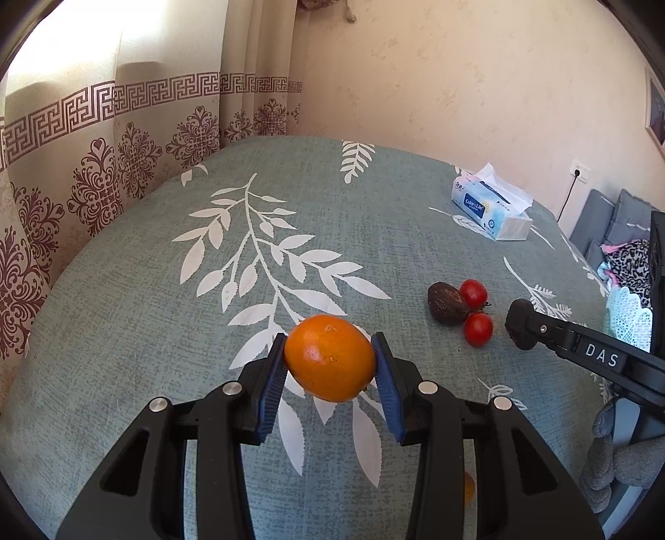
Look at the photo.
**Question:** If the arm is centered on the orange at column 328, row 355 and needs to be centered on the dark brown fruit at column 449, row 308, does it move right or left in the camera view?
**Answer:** Right.

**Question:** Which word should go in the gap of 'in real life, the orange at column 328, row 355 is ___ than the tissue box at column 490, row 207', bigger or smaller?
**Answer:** Smaller.

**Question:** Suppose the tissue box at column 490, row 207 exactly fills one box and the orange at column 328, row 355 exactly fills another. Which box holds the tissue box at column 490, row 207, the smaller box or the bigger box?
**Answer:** The bigger box.

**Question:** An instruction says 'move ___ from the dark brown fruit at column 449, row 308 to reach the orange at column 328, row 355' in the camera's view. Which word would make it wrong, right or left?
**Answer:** Right.

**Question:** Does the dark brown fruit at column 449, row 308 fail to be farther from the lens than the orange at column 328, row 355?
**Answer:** No.

